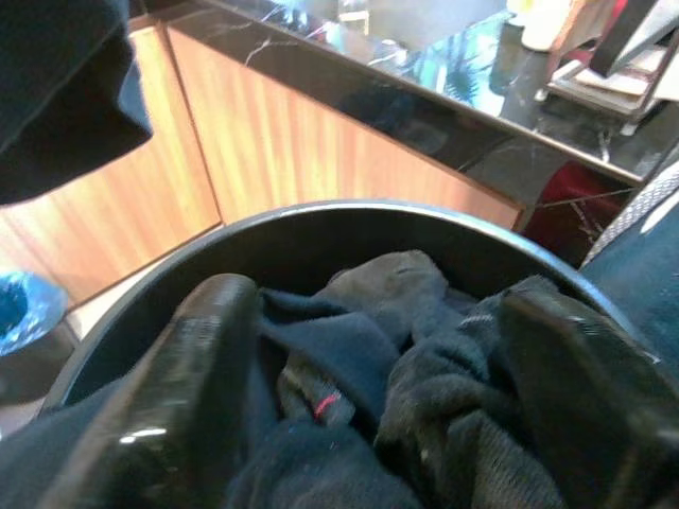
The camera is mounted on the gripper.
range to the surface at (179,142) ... 111.0 centimeters.
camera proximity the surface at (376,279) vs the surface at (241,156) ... The surface at (376,279).
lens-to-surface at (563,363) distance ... 7.6 centimeters.
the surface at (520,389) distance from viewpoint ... 9.4 centimeters.
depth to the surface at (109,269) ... 118.3 centimeters.
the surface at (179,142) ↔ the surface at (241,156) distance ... 23.4 centimeters.
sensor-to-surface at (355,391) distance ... 21.1 centimeters.
